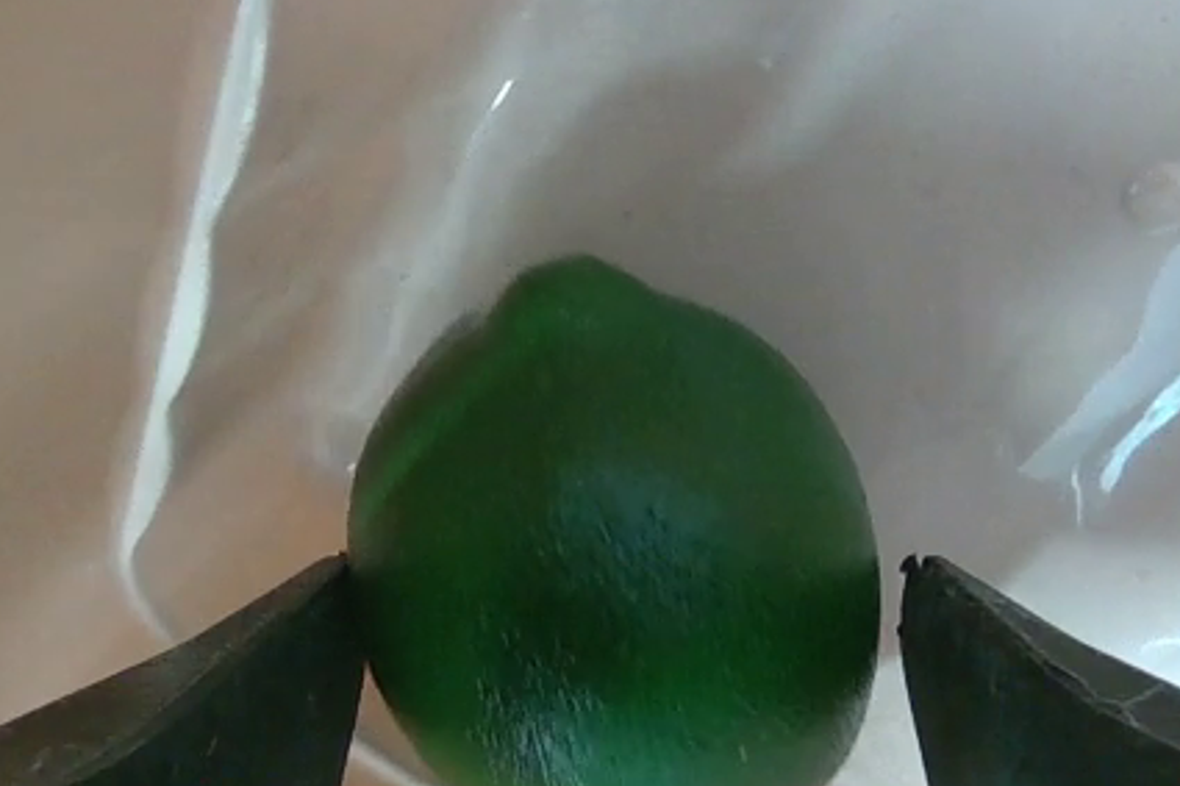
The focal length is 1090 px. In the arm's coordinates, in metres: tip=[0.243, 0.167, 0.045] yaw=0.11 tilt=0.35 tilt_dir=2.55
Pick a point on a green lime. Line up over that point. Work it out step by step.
Green lime: at (617, 562)
Where the gripper would land: (630, 570)
Offset right in the picture ≈ 0.003 m
Offset up in the picture ≈ 0.019 m
Picture right, in the arm's axes = (cos(yaw), sin(yaw)) = (cos(0.11), sin(0.11)) = (0.994, 0.110)
Picture up, in the arm's axes = (-sin(yaw), cos(yaw)) = (-0.110, 0.994)
Move = offset right × picture right + offset up × picture up = 0.003 × (0.994, 0.110) + 0.019 × (-0.110, 0.994) = (0.001, 0.019) m
Target = tip + move = (0.243, 0.167) + (0.001, 0.019) = (0.244, 0.186) m
Length of the move = √(0.001² + 0.019²) = 0.019 m
Lined up to begin with (within 0.02 m)? 0.019 < 0.02, so yes
